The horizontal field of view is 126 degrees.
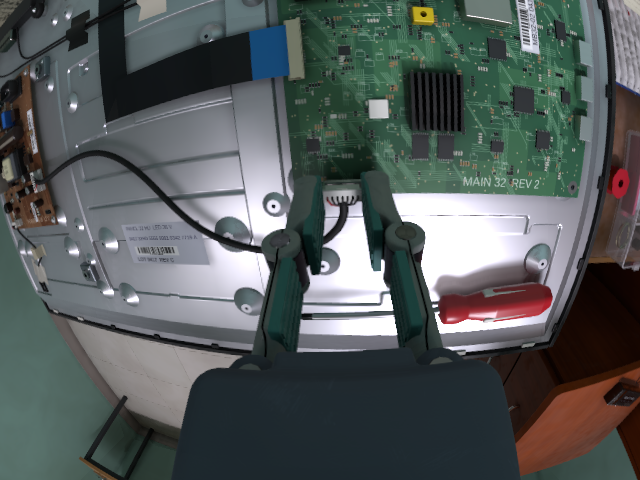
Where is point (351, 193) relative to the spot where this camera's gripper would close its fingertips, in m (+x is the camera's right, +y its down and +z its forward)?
(0.005, -0.010, 0.008)

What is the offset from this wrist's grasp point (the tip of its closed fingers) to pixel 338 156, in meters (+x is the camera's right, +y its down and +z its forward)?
(-0.001, -0.032, 0.017)

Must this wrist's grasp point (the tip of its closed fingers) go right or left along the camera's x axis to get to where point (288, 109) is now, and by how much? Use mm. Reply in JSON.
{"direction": "left", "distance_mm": 28}

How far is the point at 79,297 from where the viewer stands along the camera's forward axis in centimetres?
26.0

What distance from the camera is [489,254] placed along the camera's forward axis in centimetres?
17.6

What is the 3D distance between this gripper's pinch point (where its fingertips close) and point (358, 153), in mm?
37

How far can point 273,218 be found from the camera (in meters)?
0.181

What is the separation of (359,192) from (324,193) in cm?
1.8

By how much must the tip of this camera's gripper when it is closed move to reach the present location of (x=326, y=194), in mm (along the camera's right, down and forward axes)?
(-8, -9, 9)

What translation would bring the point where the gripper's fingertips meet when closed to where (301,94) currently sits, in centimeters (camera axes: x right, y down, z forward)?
(-2.1, -6.3, 0.5)

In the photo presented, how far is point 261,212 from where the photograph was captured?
0.592ft

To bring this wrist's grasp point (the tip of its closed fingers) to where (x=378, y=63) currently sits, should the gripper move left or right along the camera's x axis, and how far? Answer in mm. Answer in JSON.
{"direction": "right", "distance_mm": 19}

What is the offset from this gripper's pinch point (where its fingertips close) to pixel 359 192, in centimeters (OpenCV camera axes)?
(0.9, -1.0, 0.8)

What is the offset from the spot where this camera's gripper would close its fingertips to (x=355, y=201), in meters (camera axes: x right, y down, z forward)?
(0.007, -0.006, 0.009)

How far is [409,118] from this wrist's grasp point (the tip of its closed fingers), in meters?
0.061

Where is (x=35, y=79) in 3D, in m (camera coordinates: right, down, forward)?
(-0.272, -0.154, 0.149)

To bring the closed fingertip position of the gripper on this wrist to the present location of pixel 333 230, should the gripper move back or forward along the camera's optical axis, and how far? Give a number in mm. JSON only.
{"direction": "forward", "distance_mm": 26}

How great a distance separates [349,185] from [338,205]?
0.013m

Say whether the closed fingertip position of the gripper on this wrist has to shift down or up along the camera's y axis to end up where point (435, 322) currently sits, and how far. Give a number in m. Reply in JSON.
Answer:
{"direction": "down", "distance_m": 0.039}
